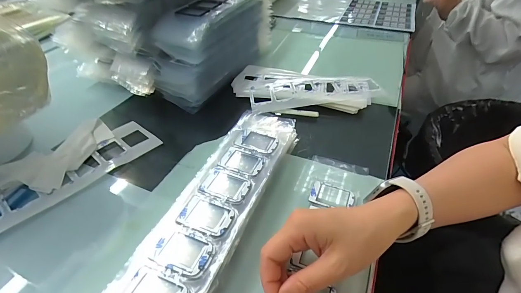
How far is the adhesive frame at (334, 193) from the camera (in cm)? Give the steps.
Edge pixels: (310, 190), (354, 203)
Real size: about 5.6 cm
Size in pixels = sqrt((354 - 310)^2 + (203 - 190)^2) = 46 px
Focal length: about 290 px
Depth = focal length * real size / size in pixels = 290 * 5.6 / 46 = 35.3 cm
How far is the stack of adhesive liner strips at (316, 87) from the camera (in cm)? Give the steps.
Edge pixels: (233, 81), (377, 96)
Real size: about 26.7 cm
Size in pixels = sqrt((377 - 233)^2 + (96 - 81)^2) = 145 px
Depth = focal length * real size / size in pixels = 290 * 26.7 / 145 = 53.4 cm
